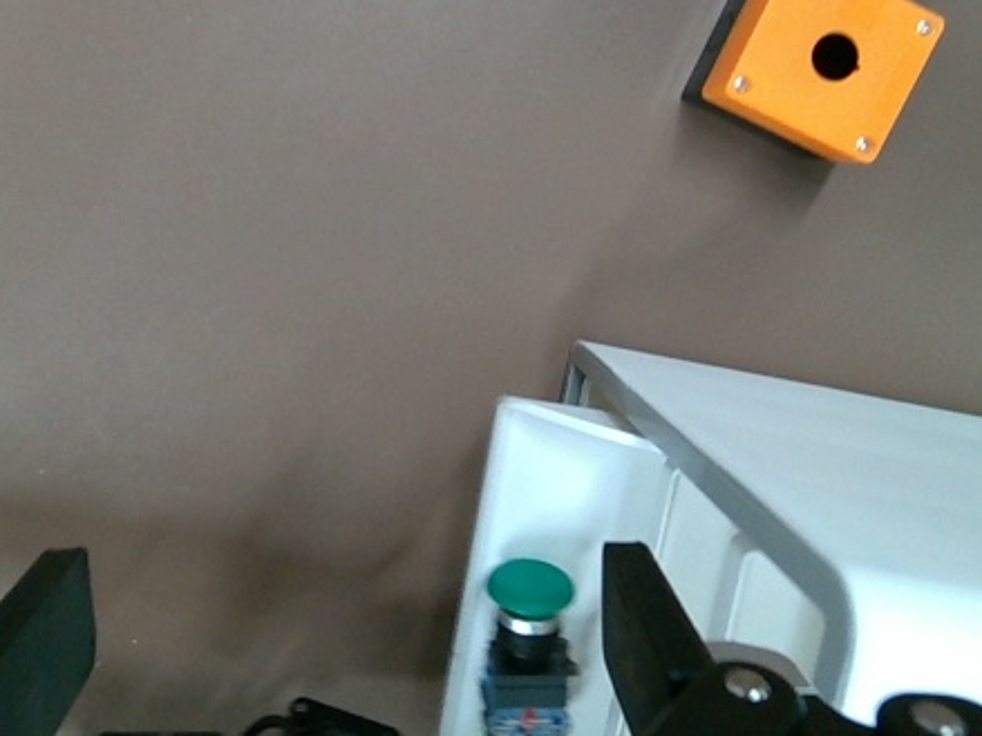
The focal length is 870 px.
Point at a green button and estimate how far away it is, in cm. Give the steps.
Position in the image: (529, 589)
Edges: (488, 590), (573, 590)
Apparent span = 573 - 488 = 85 px
True span ≈ 3.7 cm
Depth = focal length × true span / apparent span = 870 × 3.7 / 85 = 37.9 cm
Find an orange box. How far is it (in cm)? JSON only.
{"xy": [817, 61], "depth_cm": 39.1}
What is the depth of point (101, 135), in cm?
44.8
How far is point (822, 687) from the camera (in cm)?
18.9
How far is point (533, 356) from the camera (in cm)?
46.4
